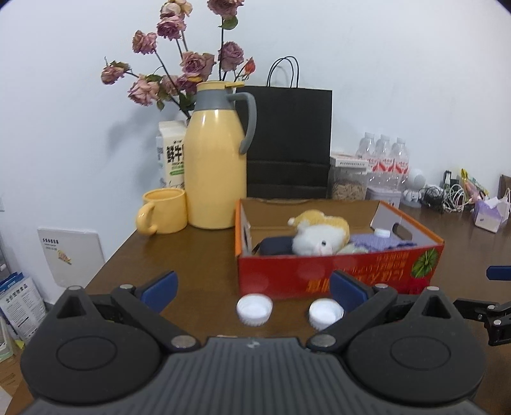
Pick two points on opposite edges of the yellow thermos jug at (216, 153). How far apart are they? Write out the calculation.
True size ≈ 13.2 cm
Edge pixels: (183, 149), (246, 158)
Size in the image = √((246 - 183)² + (158 - 149)²) = 64 px
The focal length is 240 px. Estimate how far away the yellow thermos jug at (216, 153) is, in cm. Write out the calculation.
Distance from the camera = focal length × true size / size in the image = 240 × 13.2 / 64 = 49.5 cm
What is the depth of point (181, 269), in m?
0.36
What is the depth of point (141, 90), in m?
0.43
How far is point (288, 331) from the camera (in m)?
0.25
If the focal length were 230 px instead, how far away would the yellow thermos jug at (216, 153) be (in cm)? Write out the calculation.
Distance from the camera = focal length × true size / size in the image = 230 × 13.2 / 64 = 47.4 cm
